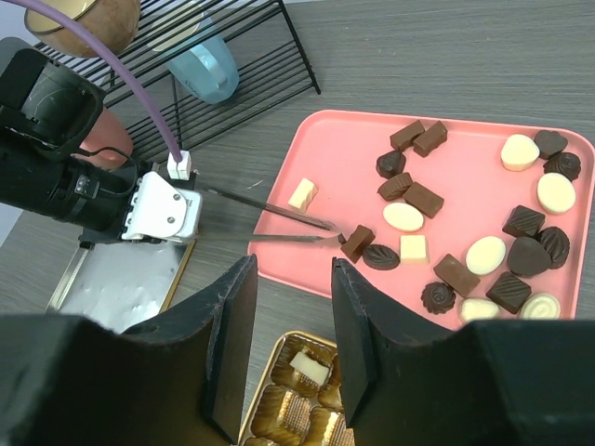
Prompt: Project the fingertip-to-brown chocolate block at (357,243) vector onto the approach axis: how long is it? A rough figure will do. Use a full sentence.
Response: Looking down the gripper's axis, the fingertips are behind the brown chocolate block at (357,243) by 13 centimeters.

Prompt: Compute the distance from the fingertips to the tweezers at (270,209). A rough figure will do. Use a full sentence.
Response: The gap between the jaw tips and the tweezers at (270,209) is about 27 centimeters.

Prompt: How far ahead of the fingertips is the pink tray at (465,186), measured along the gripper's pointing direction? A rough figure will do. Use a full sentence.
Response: To be level with the pink tray at (465,186), the gripper must still advance 18 centimeters.

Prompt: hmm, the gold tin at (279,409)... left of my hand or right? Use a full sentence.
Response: Aligning the TCP with the gold tin at (279,409) requires a shift to the left.

